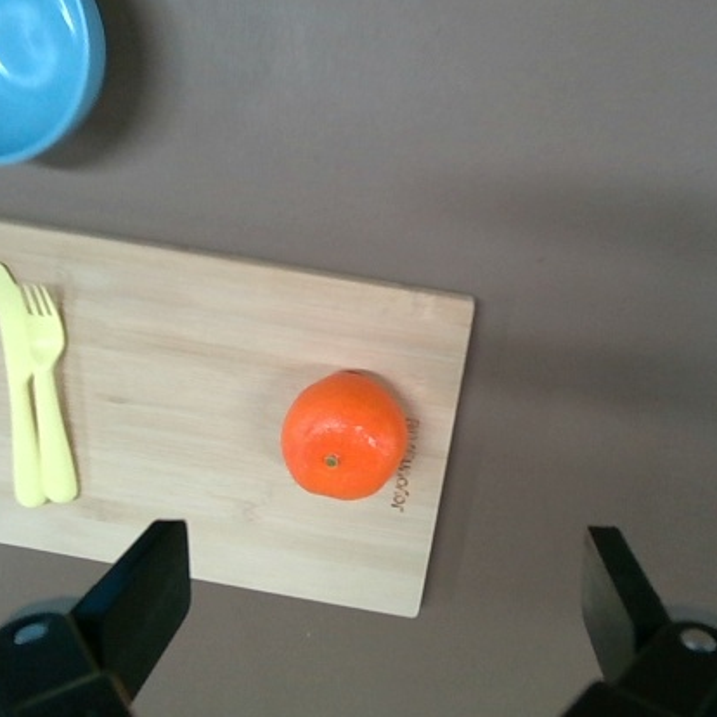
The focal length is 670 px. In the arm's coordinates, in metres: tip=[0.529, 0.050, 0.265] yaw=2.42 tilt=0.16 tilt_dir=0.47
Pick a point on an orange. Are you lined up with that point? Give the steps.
Orange: pixel (343, 435)
Going straight down, the gripper lands at: (438, 308)
Offset right in the image ≈ -0.053 m
Offset up in the image ≈ -0.061 m
Image right, in the arm's axes = (cos(yaw), sin(yaw)) = (cos(2.42), sin(2.42)) = (-0.751, 0.661)
Image up, in the arm's axes = (-sin(yaw), cos(yaw)) = (-0.661, -0.751)
Move = offset right · image right + offset up · image up = -0.053 · (-0.751, 0.661) + (-0.061) · (-0.661, -0.751) = (0.080, 0.011) m
Target = tip + move = (0.529, 0.050) + (0.080, 0.011) = (0.609, 0.061) m
Distance to move = √(0.080² + 0.011²) = 0.081 m
Lined up (within 0.02 m)? 0.081 ≥ 0.02, so no
